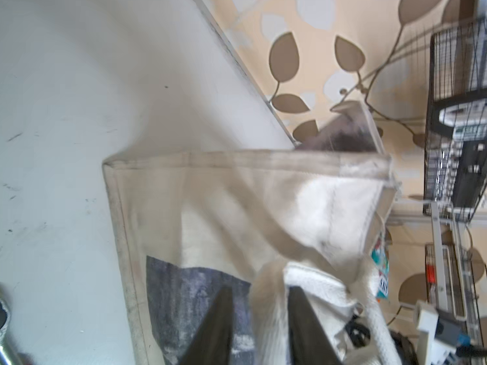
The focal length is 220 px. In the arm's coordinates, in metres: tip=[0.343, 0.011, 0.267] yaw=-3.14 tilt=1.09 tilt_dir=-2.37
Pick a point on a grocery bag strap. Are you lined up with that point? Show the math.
Grocery bag strap: pixel (270, 321)
Going straight down, the gripper lands at: (71, 254)
Gap right in the image ≈ -0.009 m (as if seen from straight overhead; perspective puts the point's pixel right of the landing spot)
Gap up in the image ≈ -0.002 m
Image right, in the arm's axes = (cos(yaw), sin(yaw)) = (cos(-3.14), sin(-3.14)) = (-1.000, -0.002)
Image up, in the arm's axes = (-sin(yaw), cos(yaw)) = (0.002, -1.000)
Move = gap right × image right + gap up × image up = -0.009 × (-1.000, -0.002) + (-0.002) × (0.002, -1.000) = (0.009, 0.002) m
Target = tip + move = (0.343, 0.011) + (0.009, 0.002) = (0.352, 0.013) m
Distance to move = √(0.009² + 0.002²) = 0.009 m
Lined up (within 0.02 m)? 0.009 < 0.02, so yes
